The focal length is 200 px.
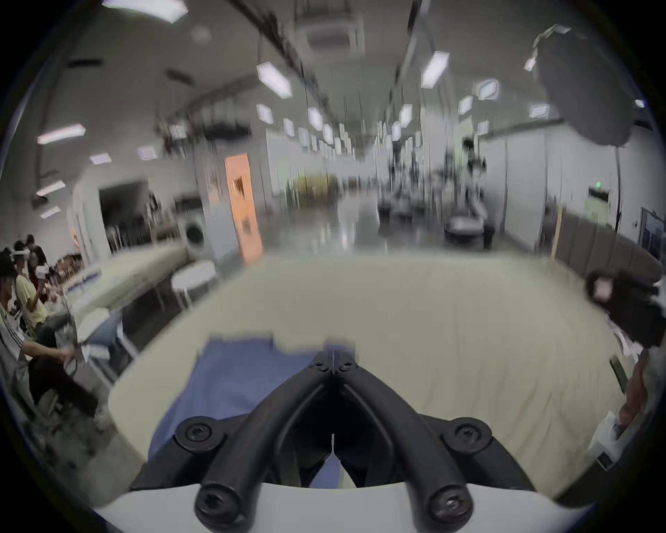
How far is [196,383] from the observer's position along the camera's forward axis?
1.156 feet

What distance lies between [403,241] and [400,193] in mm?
1615

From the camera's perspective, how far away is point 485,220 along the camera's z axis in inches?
84.18

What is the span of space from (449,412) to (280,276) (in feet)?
2.714

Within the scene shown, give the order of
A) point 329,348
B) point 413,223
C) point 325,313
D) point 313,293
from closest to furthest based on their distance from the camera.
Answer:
point 329,348, point 325,313, point 313,293, point 413,223

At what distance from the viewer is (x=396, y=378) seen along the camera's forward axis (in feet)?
1.190

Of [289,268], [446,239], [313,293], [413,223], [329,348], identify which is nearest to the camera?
[329,348]

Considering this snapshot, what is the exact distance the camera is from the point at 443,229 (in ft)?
10.702

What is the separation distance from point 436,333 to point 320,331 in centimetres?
32.0

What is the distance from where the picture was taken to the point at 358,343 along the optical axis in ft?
1.564

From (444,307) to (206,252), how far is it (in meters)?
2.715

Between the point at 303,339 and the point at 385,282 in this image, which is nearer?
the point at 303,339

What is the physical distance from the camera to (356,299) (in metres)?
0.671

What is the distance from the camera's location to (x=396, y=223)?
379.7 cm

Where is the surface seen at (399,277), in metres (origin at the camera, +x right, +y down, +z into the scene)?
(0.278, 0.041, 0.797)

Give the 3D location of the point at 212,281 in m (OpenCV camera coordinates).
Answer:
(-0.714, 0.084, 1.025)

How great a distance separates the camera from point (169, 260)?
1.197 m

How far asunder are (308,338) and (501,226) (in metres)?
4.034

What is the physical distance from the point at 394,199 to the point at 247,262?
307.3 centimetres

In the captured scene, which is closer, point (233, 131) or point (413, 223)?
point (413, 223)

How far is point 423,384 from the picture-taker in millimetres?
336

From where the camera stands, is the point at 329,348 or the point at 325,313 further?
the point at 325,313

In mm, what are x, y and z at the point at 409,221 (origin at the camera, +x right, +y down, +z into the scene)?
(1513, -909, 3682)
